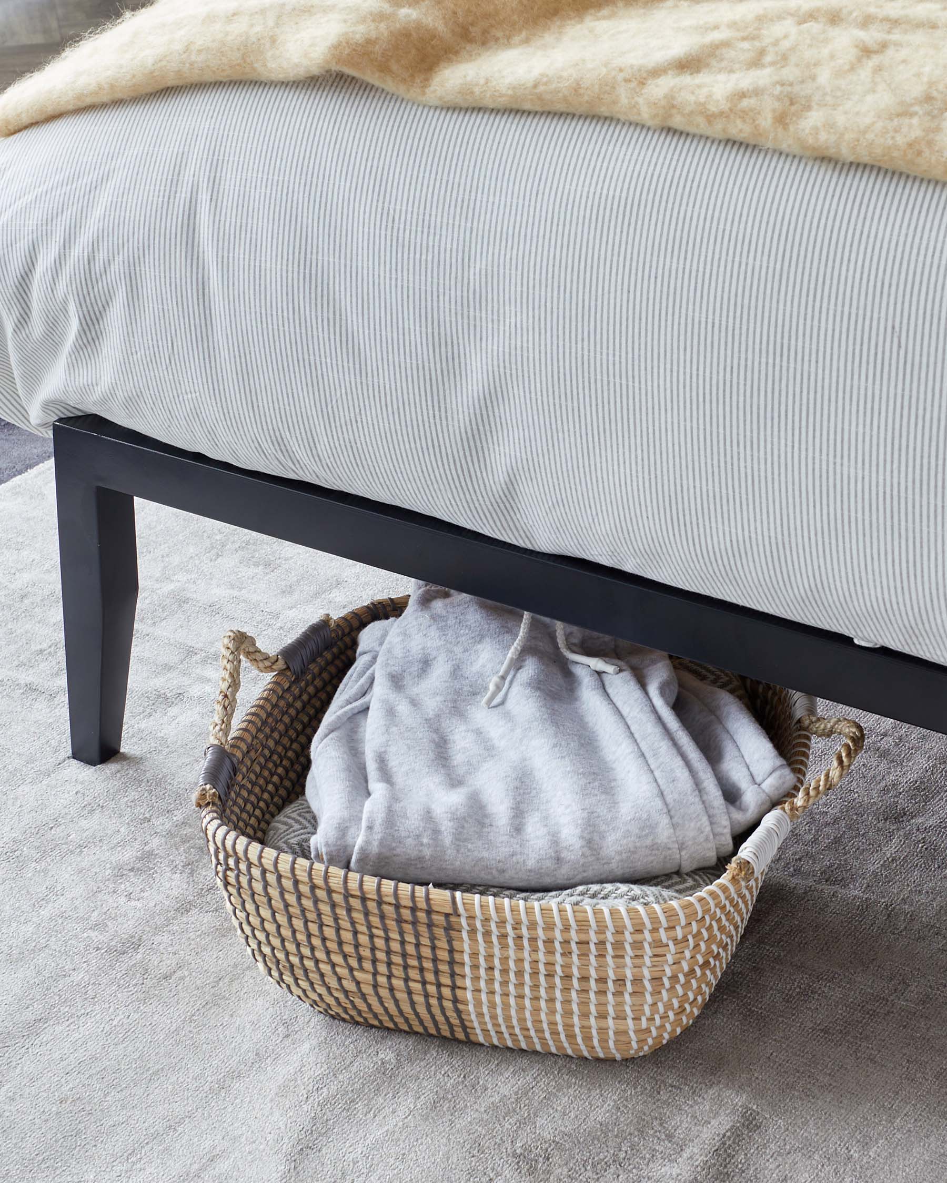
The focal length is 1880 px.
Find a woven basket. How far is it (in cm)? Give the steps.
Location: (465, 932)
Edge pixels: (205, 828), (731, 951)
Span in the image = √((731 − 205)² + (951 − 828)²) = 540 px
Physical span ≈ 36.8 cm
Depth = focal length × physical span ÷ span in the image = 1880 × 36.8 ÷ 540 = 128.1 cm
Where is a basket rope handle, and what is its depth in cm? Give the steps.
Location: (798, 797)
Edge pixels: (736, 881), (854, 720)
Span in the image = √((854 − 736)² + (881 − 720)²) = 200 px
Physical span ≈ 13.8 cm
Depth = focal length × physical span ÷ span in the image = 1880 × 13.8 ÷ 200 = 129.7 cm
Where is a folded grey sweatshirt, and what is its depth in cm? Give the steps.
Location: (529, 755)
Edge pixels: (316, 737), (792, 776)
Span in the image = √((792 − 316)² + (776 − 737)²) = 478 px
Physical span ≈ 34.5 cm
Depth = focal length × physical span ÷ span in the image = 1880 × 34.5 ÷ 478 = 135.7 cm
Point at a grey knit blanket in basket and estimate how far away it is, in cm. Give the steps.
Location: (614, 893)
Edge pixels: (267, 833), (711, 883)
Span in the image = √((711 − 267)² + (883 − 833)²) = 447 px
Physical span ≈ 31.1 cm
Depth = focal length × physical span ÷ span in the image = 1880 × 31.1 ÷ 447 = 130.8 cm
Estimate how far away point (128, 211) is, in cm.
133.8
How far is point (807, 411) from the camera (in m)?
1.141
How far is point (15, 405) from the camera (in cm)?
151.4
